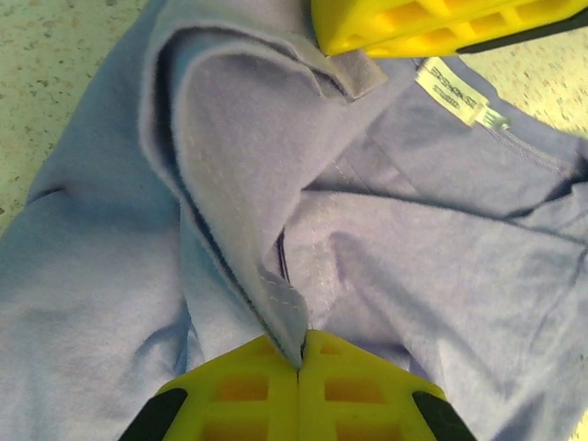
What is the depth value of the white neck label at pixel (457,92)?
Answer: 182 millimeters.
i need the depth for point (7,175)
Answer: 142 millimeters.
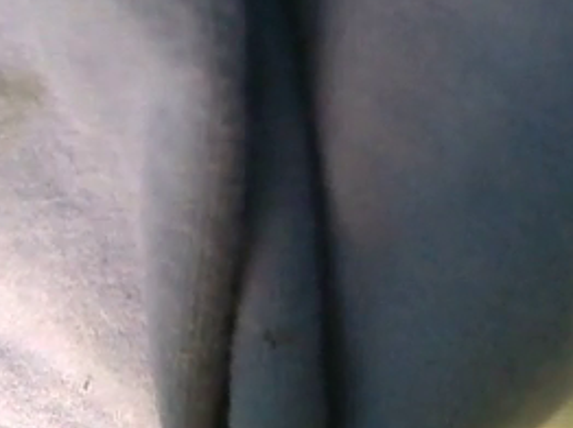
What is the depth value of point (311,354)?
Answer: 74 millimeters.
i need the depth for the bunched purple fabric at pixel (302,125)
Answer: 68 millimeters.
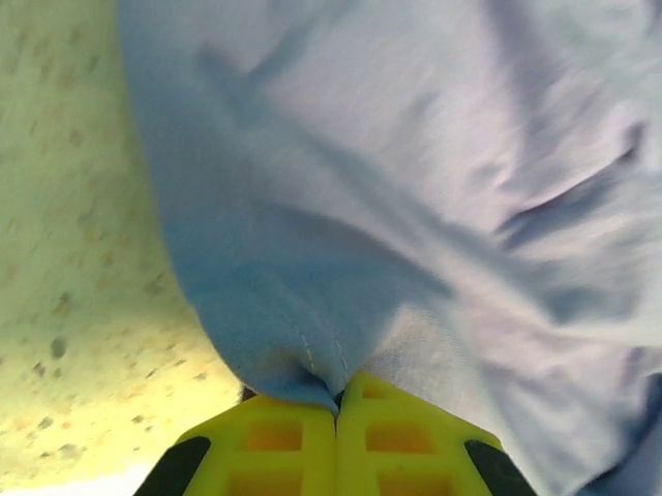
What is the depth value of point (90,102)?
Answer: 101 millimeters.
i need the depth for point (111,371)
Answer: 108 millimeters.
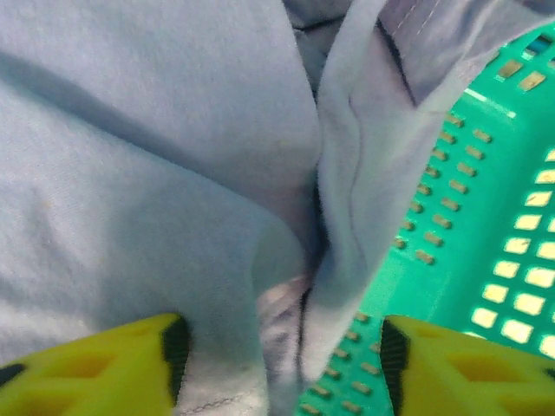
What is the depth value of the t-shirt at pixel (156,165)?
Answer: 83 millimeters.
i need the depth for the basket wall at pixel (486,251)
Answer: 142 millimeters.
